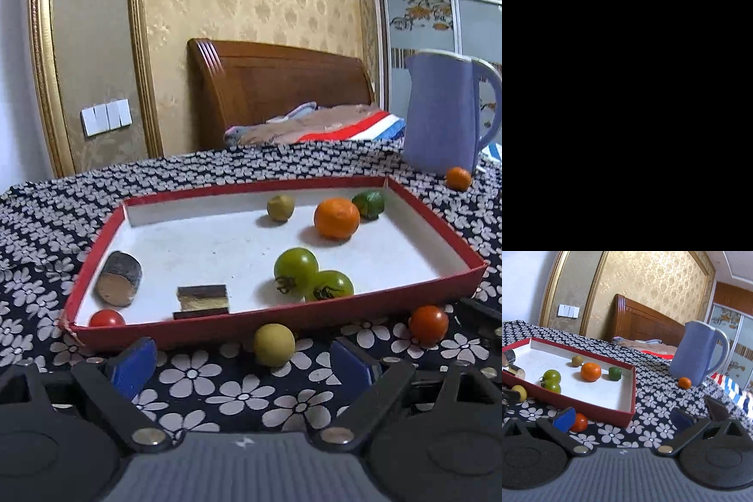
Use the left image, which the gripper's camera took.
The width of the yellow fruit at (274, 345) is 26 millimetres.
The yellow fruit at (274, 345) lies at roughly 183 millimetres from the camera.
